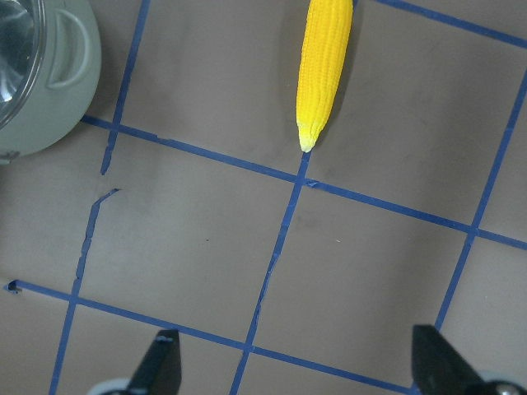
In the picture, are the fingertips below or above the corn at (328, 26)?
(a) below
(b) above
a
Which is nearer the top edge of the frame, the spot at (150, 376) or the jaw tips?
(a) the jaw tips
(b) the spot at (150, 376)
a
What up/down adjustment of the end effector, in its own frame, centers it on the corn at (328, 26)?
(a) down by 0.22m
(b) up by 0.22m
b
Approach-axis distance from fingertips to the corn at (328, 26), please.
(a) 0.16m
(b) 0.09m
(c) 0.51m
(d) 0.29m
d
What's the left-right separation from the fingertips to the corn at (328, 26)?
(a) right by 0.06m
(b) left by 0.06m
a
